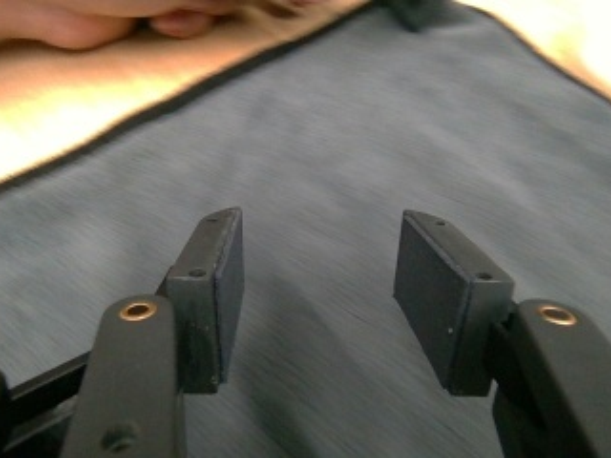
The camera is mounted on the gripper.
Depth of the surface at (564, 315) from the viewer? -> The depth is 70 mm.
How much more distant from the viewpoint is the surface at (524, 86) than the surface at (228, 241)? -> Approximately 129 mm.
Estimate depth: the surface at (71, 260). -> It's 132 mm away.
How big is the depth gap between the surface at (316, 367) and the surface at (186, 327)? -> About 52 mm.
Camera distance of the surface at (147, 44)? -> 196 mm from the camera.
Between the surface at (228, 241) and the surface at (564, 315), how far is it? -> roughly 63 mm
